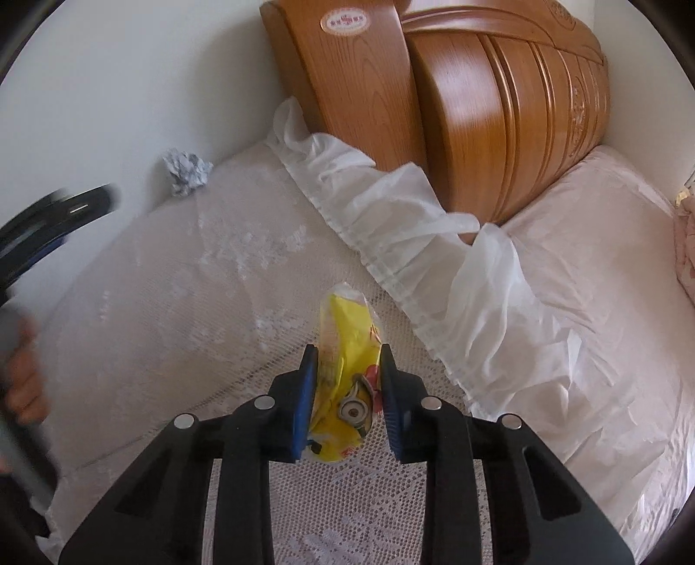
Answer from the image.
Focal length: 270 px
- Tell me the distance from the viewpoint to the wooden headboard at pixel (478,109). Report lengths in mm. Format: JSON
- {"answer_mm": 284}
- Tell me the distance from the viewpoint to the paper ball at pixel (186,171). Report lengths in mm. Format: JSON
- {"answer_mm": 259}
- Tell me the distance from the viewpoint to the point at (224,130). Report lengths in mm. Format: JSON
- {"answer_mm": 287}
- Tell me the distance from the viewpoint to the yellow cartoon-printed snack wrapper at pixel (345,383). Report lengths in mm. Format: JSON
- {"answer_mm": 99}
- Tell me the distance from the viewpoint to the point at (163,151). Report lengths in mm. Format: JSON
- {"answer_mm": 259}
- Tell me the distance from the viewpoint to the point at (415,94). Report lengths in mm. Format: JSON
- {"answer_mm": 264}
